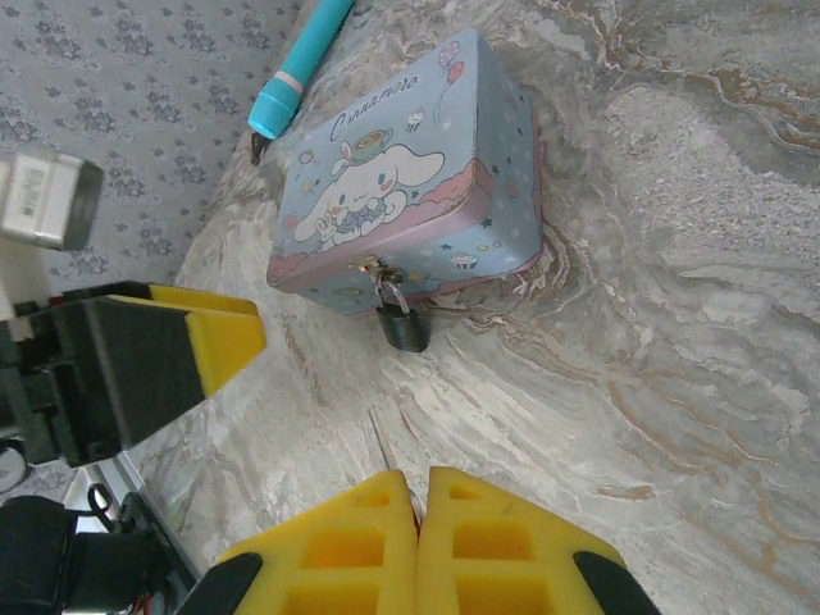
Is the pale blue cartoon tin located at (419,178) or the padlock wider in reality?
The pale blue cartoon tin.
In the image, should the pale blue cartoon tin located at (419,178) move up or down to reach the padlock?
Down.
